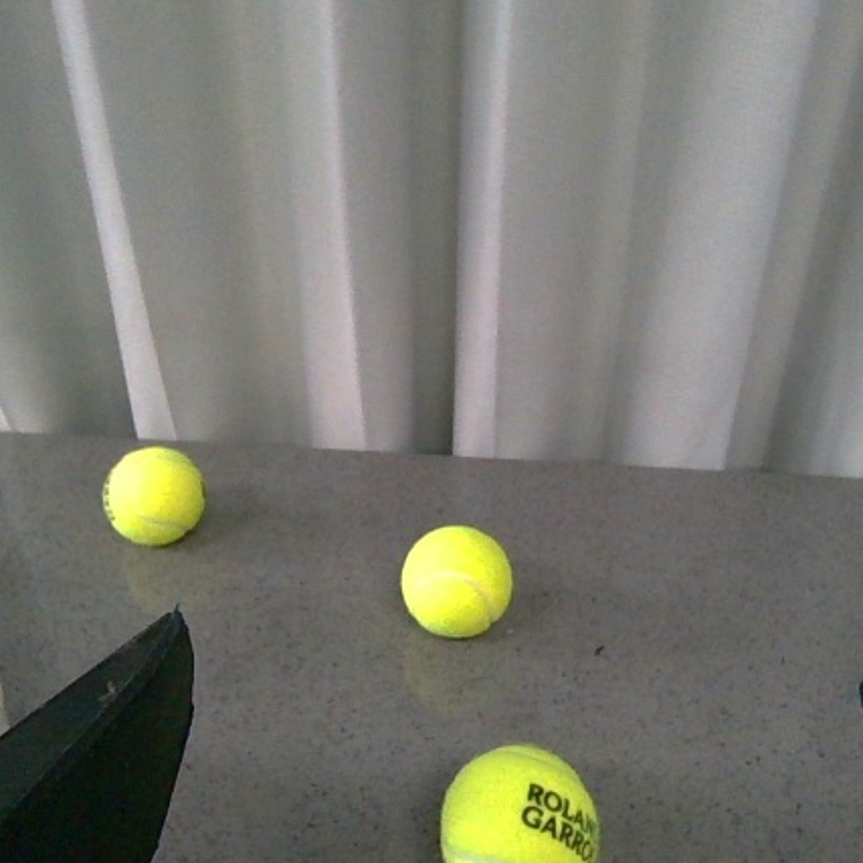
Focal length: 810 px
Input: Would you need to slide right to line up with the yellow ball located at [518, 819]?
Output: yes
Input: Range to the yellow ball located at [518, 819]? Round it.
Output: 13 inches
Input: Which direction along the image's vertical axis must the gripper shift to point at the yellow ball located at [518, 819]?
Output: down
